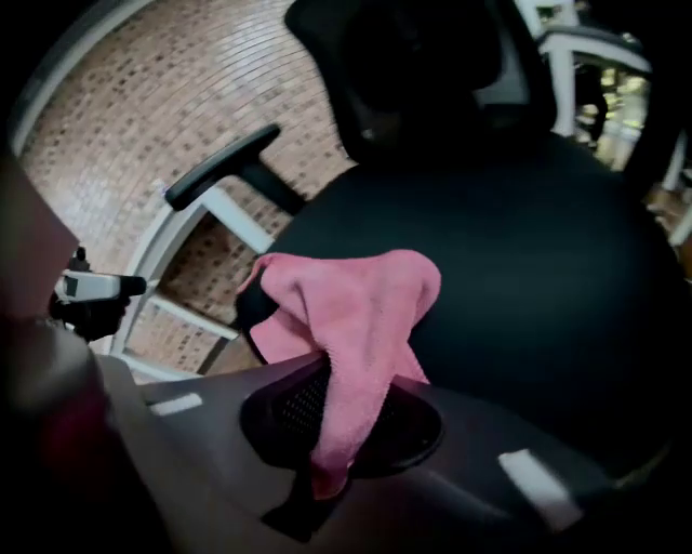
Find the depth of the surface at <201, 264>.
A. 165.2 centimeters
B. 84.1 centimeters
B
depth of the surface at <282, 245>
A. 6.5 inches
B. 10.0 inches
B
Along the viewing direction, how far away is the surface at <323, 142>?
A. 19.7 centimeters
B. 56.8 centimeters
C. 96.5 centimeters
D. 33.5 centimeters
C
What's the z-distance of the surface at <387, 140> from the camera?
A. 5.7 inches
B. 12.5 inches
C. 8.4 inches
B
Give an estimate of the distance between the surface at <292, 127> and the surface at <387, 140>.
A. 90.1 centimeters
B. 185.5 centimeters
A
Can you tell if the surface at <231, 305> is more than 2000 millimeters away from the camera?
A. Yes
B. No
B
